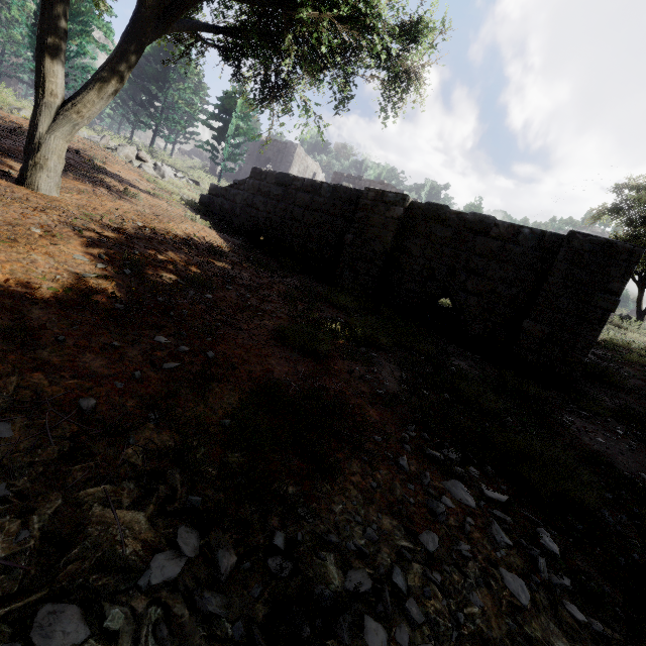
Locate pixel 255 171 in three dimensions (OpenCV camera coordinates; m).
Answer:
(-2.36, -5.34, 11.35)

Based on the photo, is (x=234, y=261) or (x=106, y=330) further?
(x=234, y=261)

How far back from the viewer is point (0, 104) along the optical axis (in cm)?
1179

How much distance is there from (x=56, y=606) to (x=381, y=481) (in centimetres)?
203

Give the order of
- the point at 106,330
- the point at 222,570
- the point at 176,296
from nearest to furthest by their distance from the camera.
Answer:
the point at 222,570
the point at 106,330
the point at 176,296

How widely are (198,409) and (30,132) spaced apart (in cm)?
592

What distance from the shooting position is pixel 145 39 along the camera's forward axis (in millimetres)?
5539

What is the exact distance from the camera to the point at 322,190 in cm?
1011

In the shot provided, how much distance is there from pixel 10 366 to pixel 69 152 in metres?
10.1

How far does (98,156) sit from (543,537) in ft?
43.6

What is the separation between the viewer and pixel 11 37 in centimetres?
2734

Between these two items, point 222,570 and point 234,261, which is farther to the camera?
point 234,261

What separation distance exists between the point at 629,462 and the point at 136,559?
601 cm

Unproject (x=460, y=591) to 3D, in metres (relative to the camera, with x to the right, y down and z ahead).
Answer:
(0.84, 1.64, 1.96)

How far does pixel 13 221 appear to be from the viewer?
4.02 metres

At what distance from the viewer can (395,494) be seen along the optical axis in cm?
253

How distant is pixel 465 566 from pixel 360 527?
2.46 ft

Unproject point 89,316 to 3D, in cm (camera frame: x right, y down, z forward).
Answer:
(-222, -6, 307)

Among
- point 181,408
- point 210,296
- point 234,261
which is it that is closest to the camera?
point 181,408

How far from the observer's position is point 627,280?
6.39 meters

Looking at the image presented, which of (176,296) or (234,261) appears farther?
(234,261)

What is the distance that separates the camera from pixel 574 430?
16.6 ft

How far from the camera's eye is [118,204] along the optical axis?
680 cm
